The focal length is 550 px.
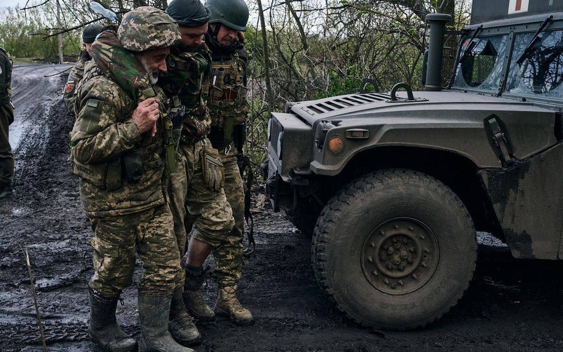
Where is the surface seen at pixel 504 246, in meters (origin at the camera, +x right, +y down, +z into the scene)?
(1.96, 0.62, 4.82)

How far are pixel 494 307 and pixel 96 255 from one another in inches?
97.8

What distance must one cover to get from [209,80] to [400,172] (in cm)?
126

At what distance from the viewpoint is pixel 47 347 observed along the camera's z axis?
2.97 metres

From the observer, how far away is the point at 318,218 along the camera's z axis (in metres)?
3.26

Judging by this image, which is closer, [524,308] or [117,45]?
[117,45]

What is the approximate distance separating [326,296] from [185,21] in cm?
175

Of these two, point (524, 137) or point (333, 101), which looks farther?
point (333, 101)

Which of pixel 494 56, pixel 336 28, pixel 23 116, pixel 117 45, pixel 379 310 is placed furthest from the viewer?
pixel 23 116

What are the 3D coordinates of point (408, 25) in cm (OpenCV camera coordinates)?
(176, -207, 759)

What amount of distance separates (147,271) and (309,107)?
1.82m

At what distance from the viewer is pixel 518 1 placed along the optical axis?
3797 millimetres

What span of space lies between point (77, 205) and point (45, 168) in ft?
5.36

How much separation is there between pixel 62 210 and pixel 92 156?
3328 mm

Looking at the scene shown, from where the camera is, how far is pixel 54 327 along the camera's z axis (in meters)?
3.19

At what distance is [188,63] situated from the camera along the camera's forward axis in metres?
3.00

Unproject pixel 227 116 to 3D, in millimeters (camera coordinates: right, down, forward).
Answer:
(-360, -400, 3674)

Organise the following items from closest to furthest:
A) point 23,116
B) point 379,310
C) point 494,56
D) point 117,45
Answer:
point 117,45, point 379,310, point 494,56, point 23,116

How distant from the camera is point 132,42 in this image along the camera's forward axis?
2.65 metres

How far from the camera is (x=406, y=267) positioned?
3238 mm

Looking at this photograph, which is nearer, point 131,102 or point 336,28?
point 131,102

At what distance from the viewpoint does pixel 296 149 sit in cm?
331

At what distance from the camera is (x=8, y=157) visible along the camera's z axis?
21.1ft
